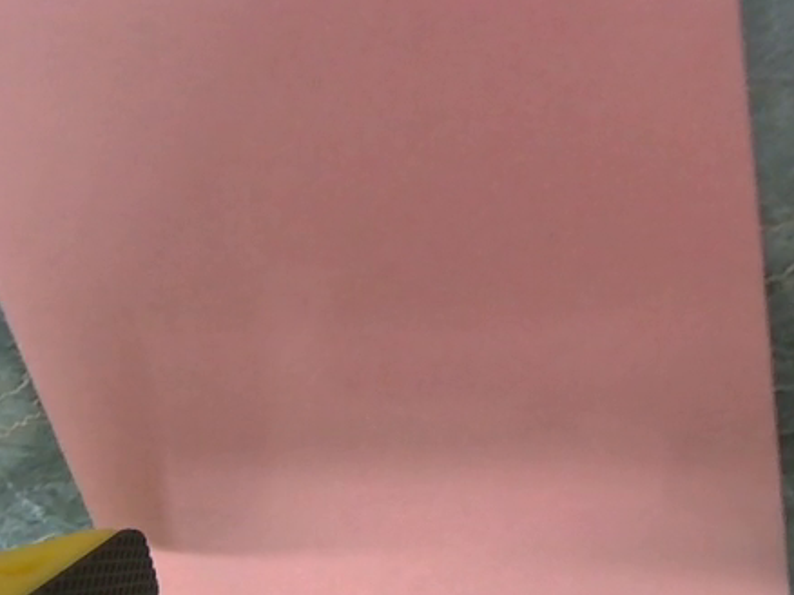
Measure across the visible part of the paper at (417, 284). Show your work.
Real size ≈ 9.9 cm
Edge pixels: (8, 318), (762, 257)
Size in pixels = sqrt((762 - 8)^2 + (318 - 257)^2) = 756 px
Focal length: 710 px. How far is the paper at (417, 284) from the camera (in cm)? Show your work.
Distance = focal length * real size / size in pixels = 710 * 9.9 / 756 = 9.3 cm
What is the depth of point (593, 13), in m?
0.076
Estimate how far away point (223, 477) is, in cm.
10.0
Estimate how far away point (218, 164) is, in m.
0.086
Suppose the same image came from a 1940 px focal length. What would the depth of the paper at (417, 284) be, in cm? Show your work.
Distance = focal length * real size / size in pixels = 1940 * 9.9 / 756 = 25.4 cm
